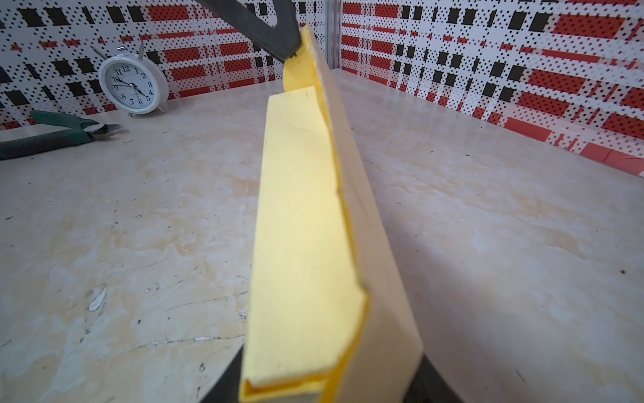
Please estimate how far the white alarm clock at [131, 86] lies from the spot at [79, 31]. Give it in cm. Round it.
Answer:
~15 centimeters.
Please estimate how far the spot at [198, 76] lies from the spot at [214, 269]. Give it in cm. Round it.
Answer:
~51 centimeters.
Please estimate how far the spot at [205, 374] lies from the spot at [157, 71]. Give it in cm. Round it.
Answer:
~45 centimeters.
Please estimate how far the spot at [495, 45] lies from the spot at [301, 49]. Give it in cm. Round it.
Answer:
~45 centimeters.
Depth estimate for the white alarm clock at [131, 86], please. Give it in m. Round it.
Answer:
~0.37 meters.
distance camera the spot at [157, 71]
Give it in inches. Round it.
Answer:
~15 inches.
